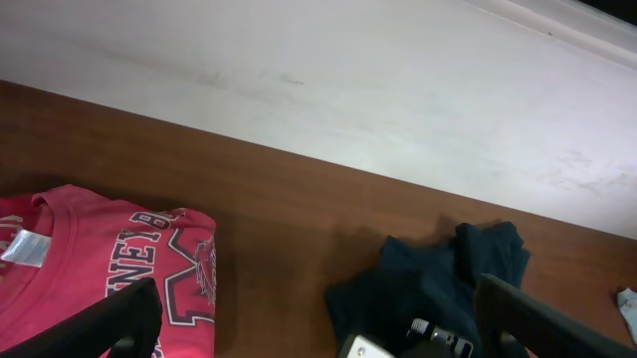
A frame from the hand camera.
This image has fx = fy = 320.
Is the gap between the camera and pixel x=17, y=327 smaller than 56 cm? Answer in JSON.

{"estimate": true}

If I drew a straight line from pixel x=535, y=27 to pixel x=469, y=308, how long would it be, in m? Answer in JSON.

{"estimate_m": 0.439}

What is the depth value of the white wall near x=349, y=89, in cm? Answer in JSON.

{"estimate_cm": 50.6}

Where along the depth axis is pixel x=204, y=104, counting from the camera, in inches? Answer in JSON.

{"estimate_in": 21.6}

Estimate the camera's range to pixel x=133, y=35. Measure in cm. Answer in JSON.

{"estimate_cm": 44.8}

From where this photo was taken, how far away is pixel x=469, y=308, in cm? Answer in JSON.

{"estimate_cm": 55.0}

